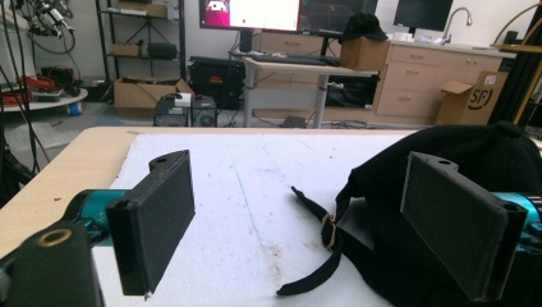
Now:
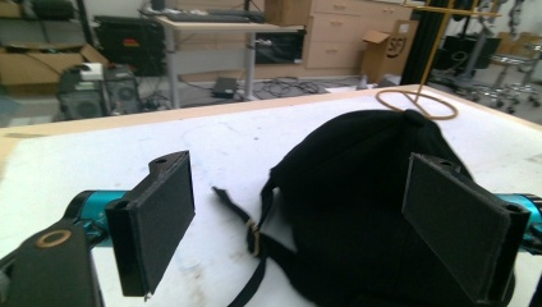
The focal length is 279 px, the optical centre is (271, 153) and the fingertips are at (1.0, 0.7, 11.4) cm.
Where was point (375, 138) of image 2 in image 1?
[462, 146]
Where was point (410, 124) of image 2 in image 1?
[503, 134]
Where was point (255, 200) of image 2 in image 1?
[329, 204]
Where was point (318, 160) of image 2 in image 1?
[400, 163]
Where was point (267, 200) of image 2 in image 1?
[343, 203]
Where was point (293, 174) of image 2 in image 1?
[375, 172]
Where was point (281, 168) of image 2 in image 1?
[362, 169]
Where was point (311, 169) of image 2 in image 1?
[392, 171]
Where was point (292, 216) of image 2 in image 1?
[369, 216]
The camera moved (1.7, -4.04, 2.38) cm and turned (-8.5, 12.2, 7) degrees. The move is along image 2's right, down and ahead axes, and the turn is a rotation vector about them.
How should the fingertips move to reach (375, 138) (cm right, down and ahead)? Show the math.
Match in image 1: (462, 146)
Lens distortion: small
Corrected for the turn = (462, 146) rotated by (8.5, -12.2, -7) degrees = (383, 89)
Parallax in y = 89 − 138 = -49 px
Pixels from centre = 89 − 153 = -64 px
Depth = (focal length × move down − pixels from centre × move ahead) ÷ parallax = (279 × (-4.04) − (-64) × 2.38) ÷ (-49) = (-1127.16 − (-152.32)) ÷ (-49) = -974.84 ÷ (-49) = 19.9 cm
Right of the camera = (x − centre x) × depth ÷ focal length = (375 − 271) × 19.9 ÷ 279 = 7.4 cm
Down from the camera = (y − centre y) × depth ÷ focal length = (138 − 153) × 19.9 ÷ 279 = -1.1 cm
From the fingertips = (right, down, depth) − fingertips = (7.4, -1.1, 19.9) − (1.0, 0.7, 11.4) = (6.4, -1.8, 8.5) cm
Between the fingers? no
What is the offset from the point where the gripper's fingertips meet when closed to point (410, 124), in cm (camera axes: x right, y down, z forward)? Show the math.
Match in image 1: (503, 134)
Lens distortion: small
Corrected for the turn = (503, 134) rotated by (8.5, -12.2, -7) degrees = (415, 75)
Parallax in y = 75 − 124 = -49 px
Pixels from centre = 75 − 153 = -78 px
Depth = (focal length × move down − pixels from centre × move ahead) ÷ parallax = (279 × (-4.04) − (-78) × 2.38) ÷ (-49) = (-1127.16 − (-185.64)) ÷ (-49) = -941.52 ÷ (-49) = 19.2 cm
Right of the camera = (x − centre x) × depth ÷ focal length = (410 − 271) × 19.2 ÷ 279 = 9.6 cm
Down from the camera = (y − centre y) × depth ÷ focal length = (124 − 153) × 19.2 ÷ 279 = -2.0 cm
From the fingertips = (right, down, depth) − fingertips = (9.6, -2.0, 19.2) − (1.0, 0.7, 11.4) = (8.6, -2.7, 7.8) cm
Between the fingers? no
